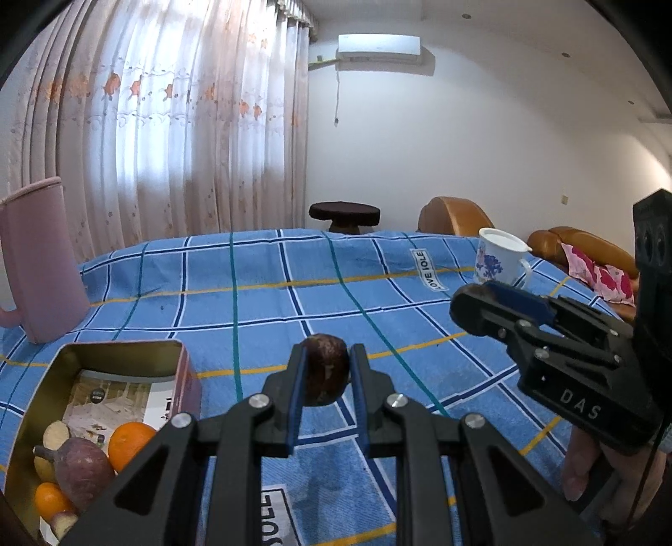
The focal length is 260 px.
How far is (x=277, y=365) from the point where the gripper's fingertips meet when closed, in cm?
11.5

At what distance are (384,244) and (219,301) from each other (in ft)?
0.897

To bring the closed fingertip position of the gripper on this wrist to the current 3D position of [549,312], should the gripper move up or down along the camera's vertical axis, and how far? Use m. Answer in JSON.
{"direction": "up", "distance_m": 0.018}

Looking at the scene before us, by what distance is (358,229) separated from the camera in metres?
2.288

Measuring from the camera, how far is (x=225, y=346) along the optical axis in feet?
0.804

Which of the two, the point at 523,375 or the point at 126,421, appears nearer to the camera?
the point at 523,375

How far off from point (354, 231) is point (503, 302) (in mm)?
2036

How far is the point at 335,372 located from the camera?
0.119 meters

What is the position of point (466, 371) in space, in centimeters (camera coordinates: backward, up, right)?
(-22.1, -8.5, 13.9)

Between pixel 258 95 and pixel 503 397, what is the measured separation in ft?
6.625

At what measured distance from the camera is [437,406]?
18.8cm

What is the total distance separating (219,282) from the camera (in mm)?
349

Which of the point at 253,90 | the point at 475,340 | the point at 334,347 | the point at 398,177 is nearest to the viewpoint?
the point at 334,347

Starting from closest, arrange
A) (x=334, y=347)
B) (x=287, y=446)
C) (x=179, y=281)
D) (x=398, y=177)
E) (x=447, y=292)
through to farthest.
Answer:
1. (x=287, y=446)
2. (x=334, y=347)
3. (x=179, y=281)
4. (x=447, y=292)
5. (x=398, y=177)

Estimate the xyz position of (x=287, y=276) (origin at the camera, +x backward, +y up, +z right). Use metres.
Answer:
(-0.372, 0.016, -0.060)

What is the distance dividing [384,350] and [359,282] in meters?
0.151

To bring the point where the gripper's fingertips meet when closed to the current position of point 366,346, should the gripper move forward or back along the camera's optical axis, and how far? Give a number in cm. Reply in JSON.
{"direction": "forward", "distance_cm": 13.0}

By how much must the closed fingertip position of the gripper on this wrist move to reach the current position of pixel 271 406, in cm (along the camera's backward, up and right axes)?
(5.5, -0.4, -1.8)

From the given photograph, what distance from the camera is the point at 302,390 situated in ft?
0.305

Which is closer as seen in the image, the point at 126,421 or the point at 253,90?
the point at 126,421

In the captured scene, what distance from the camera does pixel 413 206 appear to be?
7.751 feet

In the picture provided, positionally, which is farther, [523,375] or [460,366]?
[460,366]

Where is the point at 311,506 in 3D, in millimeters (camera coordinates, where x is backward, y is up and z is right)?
(-113, -133, -10)

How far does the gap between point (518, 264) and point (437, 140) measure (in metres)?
2.290

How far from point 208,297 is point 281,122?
2.006m

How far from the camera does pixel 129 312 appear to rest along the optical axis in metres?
0.277

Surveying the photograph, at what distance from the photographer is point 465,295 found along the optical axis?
13.5 cm
